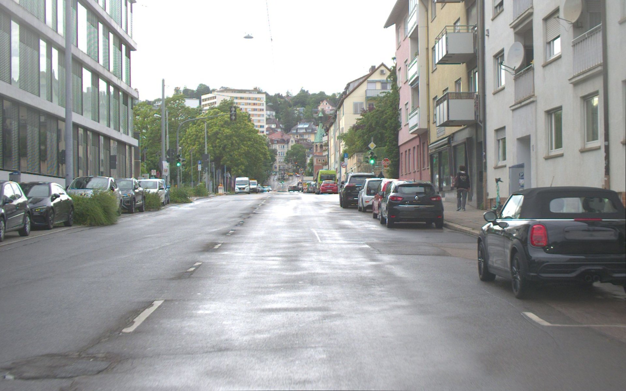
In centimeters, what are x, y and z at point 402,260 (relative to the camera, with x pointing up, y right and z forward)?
(-120, 161, 1957)

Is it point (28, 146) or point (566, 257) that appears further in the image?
point (28, 146)

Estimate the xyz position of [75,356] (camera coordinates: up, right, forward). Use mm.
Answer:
(-1379, -1980, 9381)

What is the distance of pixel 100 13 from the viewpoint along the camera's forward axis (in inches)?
2626

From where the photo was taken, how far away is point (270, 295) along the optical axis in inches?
557

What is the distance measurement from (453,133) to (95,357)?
4704 cm

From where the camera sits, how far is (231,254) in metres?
21.3

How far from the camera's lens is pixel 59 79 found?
182ft

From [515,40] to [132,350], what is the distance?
103 ft

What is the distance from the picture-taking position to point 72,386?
797 centimetres

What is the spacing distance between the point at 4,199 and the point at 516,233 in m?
16.2

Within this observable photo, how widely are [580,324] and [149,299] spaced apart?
5.16 meters

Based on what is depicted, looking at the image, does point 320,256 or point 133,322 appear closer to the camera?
point 133,322

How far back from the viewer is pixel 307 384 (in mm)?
8193

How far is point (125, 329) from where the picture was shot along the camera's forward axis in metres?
11.2

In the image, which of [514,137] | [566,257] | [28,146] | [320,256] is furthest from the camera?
[28,146]

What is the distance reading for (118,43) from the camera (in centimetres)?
7308

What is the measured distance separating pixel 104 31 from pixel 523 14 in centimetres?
3632

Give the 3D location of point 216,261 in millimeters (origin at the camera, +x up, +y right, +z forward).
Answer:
(-1207, -1632, 19386)

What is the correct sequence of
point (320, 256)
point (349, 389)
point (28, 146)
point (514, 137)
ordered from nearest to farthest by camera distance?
point (349, 389)
point (320, 256)
point (514, 137)
point (28, 146)

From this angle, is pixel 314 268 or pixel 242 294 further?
pixel 314 268

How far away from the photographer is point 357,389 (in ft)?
26.2

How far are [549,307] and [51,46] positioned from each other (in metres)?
43.5
